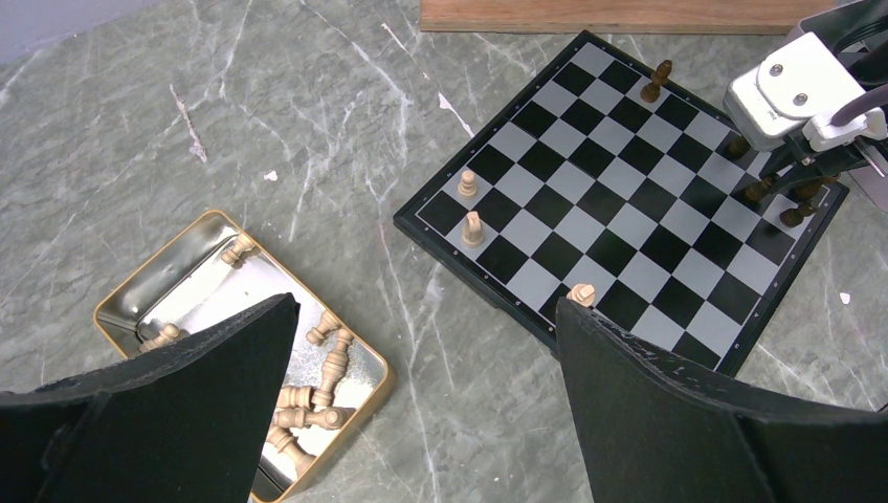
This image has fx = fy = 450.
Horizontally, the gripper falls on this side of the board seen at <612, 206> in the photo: left
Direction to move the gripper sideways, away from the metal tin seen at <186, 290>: right.
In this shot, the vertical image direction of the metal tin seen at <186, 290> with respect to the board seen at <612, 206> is down.
